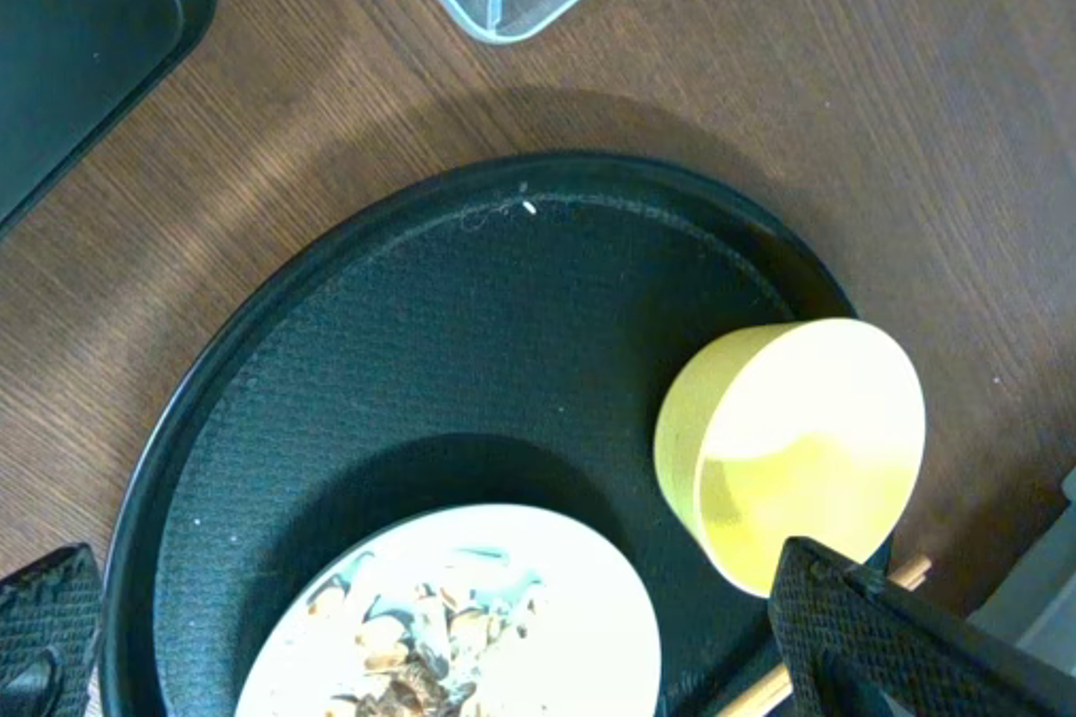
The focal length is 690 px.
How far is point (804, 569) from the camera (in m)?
0.088
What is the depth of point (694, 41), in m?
0.292
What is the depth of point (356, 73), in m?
0.249
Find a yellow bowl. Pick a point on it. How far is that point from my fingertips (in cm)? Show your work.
Where the fingertips would meet: at (437, 579), depth ≈ 9.5 cm
Yellow bowl: at (789, 430), depth ≈ 32.5 cm
Ahead = object depth − fingertip depth = 32.5 − 9.5 = 23.0 cm
Right of the fingertips ≈ 16.4 cm
Down from the fingertips ≈ 1.2 cm
Distance = √(ahead² + right² + down²) = √(23.0² + 16.4² + 1.2²) = 28.3 cm
